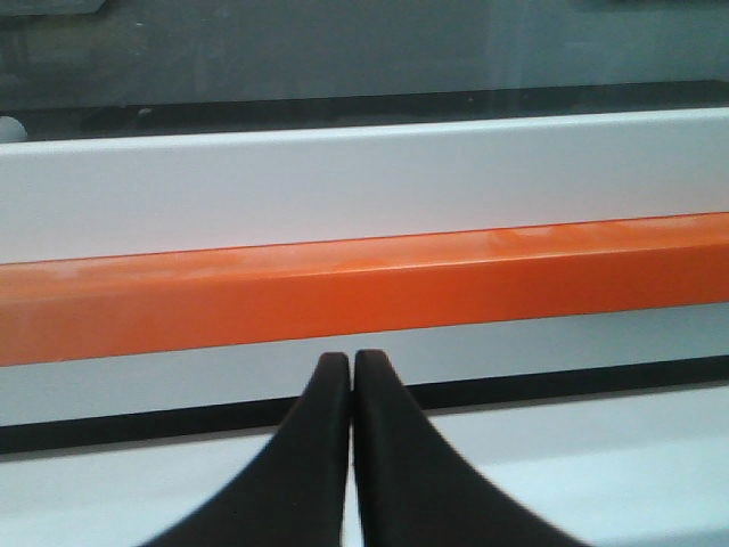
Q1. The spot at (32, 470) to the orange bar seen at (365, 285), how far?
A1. 13.5cm

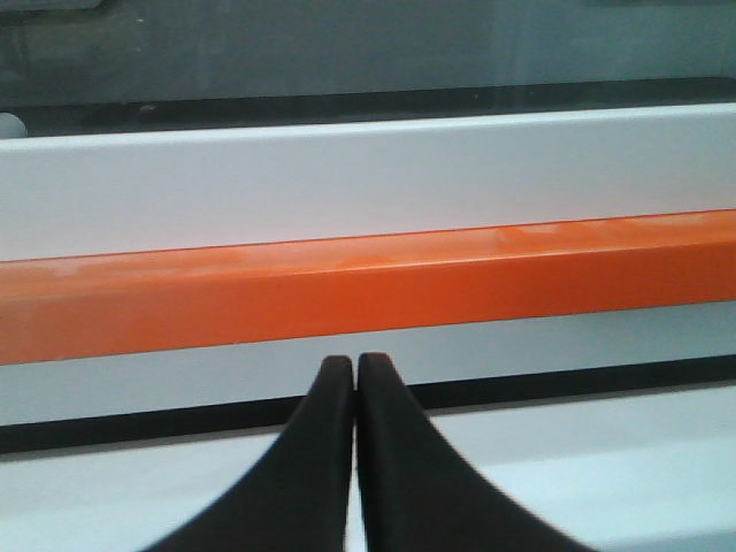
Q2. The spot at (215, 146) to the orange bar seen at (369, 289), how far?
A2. 6.2cm

